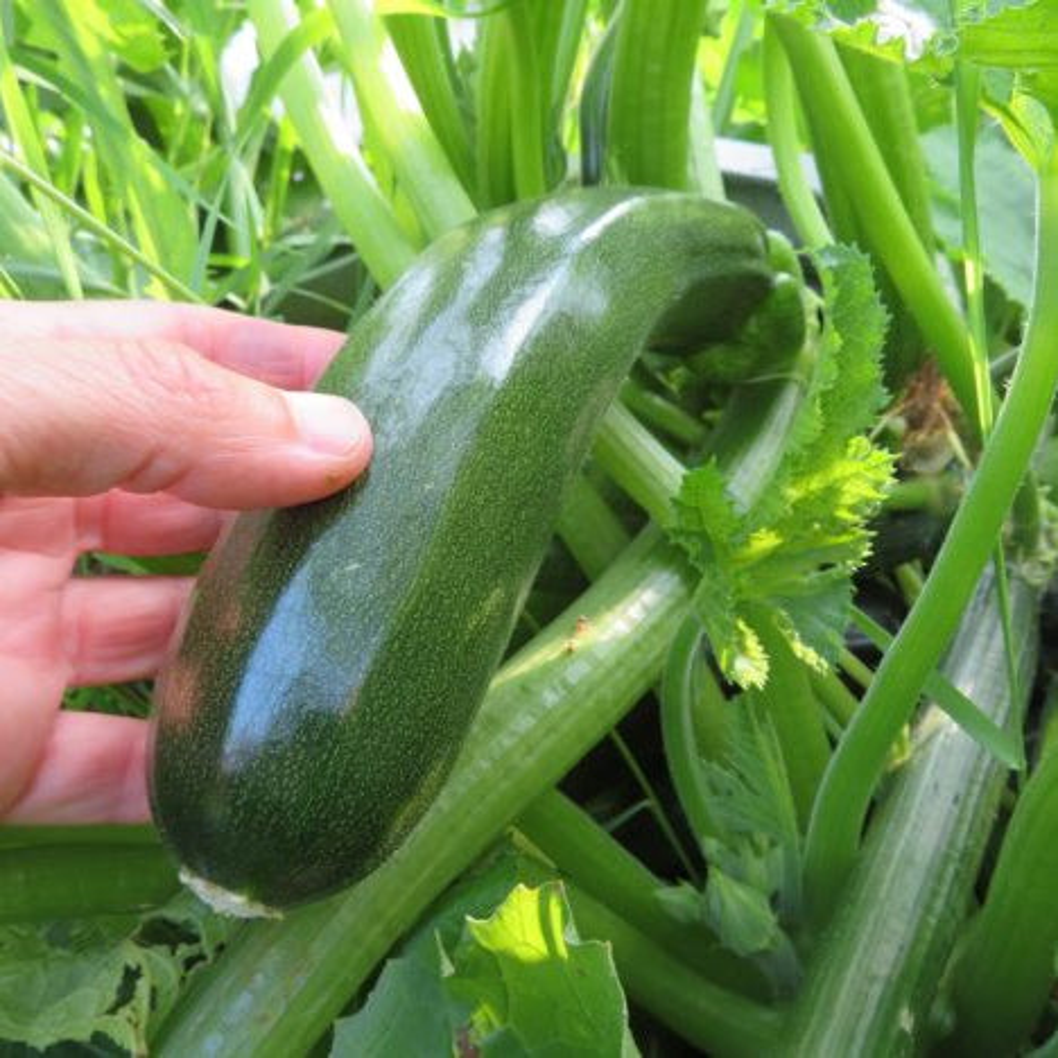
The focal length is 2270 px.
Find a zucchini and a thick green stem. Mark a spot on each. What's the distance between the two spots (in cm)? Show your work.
Zucchini: at (421, 534), depth ≈ 47.4 cm
Thick green stem: at (878, 197), depth ≈ 60.8 cm
Offset across the image ≈ 14.7 cm
Depth offset = 60.8 - 47.4 = 13.4 cm
Distance = √(offset across the image² + depth offset²) = √(14.7² + 13.4²) = 19.9 cm
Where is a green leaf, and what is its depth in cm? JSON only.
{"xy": [796, 500], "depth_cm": 49.6}
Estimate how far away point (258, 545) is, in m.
0.479
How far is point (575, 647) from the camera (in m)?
0.545
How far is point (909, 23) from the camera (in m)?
0.431
